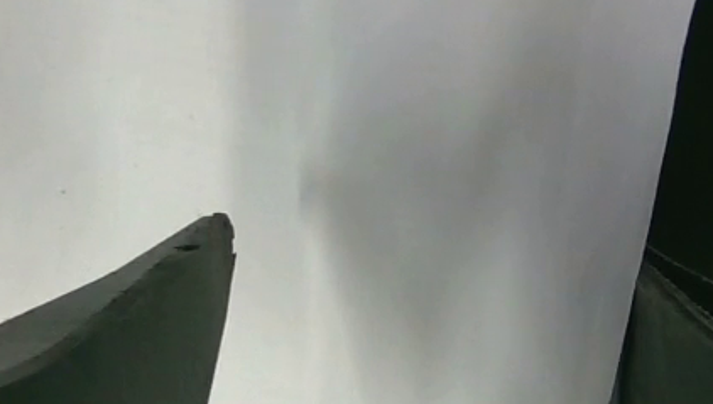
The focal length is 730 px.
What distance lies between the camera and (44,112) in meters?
0.21

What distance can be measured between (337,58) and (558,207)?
0.06 meters

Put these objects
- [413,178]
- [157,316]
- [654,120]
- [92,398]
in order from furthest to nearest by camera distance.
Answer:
[413,178]
[654,120]
[157,316]
[92,398]

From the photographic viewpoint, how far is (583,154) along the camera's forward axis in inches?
5.79

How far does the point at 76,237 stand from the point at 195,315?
10.5cm

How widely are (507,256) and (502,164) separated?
0.02m

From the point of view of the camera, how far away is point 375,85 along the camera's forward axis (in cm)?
16.2

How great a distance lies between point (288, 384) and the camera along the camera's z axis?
19.8 centimetres

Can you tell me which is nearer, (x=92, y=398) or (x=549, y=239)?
(x=92, y=398)

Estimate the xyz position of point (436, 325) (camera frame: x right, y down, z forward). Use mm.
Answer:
(19, 29, 174)

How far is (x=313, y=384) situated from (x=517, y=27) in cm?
10.6

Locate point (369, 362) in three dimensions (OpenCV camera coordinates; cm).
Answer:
(0.4, 4.0, 18.5)

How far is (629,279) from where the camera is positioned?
0.11 metres

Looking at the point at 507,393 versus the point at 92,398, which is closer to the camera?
the point at 92,398

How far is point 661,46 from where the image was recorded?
0.14 metres

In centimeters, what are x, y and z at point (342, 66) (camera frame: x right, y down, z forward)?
(-0.3, -3.1, 16.5)

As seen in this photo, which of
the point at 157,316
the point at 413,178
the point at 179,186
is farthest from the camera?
the point at 179,186

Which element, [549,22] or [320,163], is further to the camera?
[320,163]

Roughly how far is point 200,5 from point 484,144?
0.08 metres

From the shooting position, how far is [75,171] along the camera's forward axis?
0.21 meters

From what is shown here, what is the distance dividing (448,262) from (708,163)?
6.0 cm

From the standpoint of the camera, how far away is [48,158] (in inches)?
8.37

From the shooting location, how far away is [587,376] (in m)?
0.16
